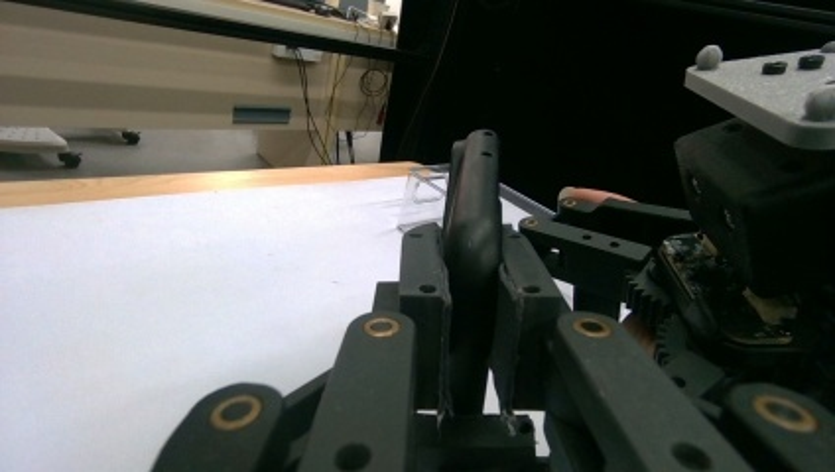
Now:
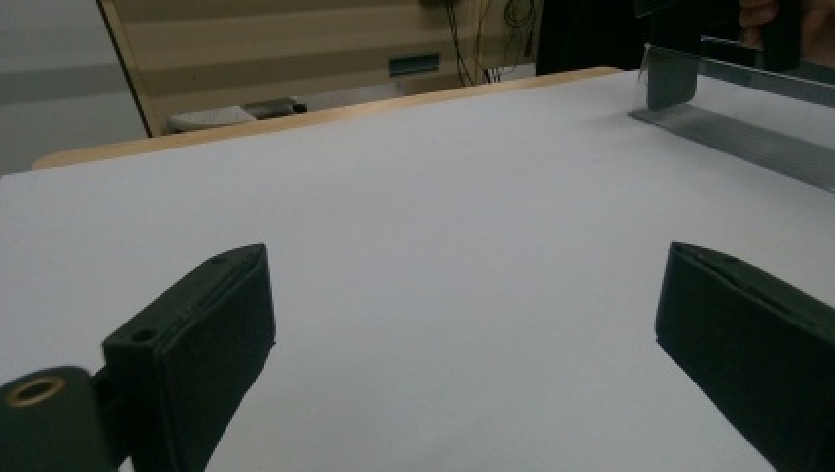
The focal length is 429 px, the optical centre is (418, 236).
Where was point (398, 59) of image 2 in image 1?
[244, 108]
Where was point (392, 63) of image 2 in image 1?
[237, 111]
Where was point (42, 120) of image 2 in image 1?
out of view
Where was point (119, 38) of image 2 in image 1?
out of view
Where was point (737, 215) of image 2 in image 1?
hidden
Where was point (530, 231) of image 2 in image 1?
[218, 376]
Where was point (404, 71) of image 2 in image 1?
[250, 121]
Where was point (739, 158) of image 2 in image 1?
hidden
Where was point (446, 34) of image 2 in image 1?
[297, 91]
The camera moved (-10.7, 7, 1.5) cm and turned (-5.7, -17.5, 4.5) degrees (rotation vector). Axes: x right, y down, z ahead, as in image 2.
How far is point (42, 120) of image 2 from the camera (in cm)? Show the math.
In image 1: out of view, so can't triangulate
Depth by eye ≈ 112.5 cm
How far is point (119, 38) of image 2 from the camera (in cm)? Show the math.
In image 1: out of view, so can't triangulate
Depth by eye ≈ 113.6 cm
